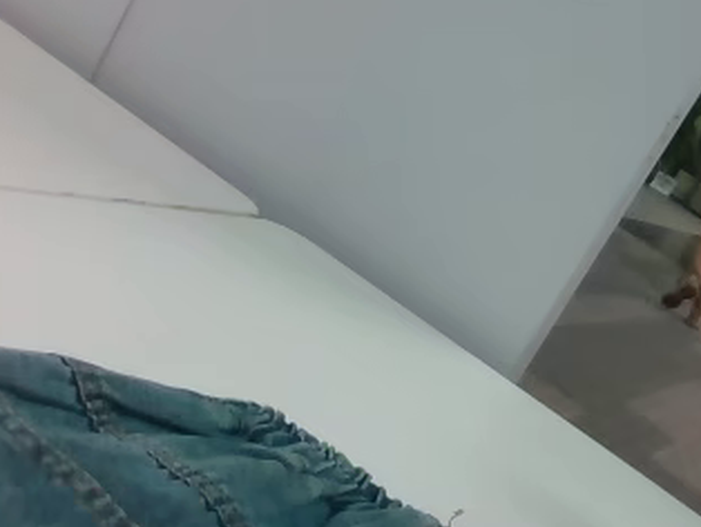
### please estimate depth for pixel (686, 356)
516.0 cm from the camera.

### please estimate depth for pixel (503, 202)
88.1 cm from the camera.

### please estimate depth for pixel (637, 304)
537.5 cm from the camera.

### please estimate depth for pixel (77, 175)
76.1 cm from the camera.

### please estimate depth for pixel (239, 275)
74.8 cm from the camera.

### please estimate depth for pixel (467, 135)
89.0 cm from the camera.

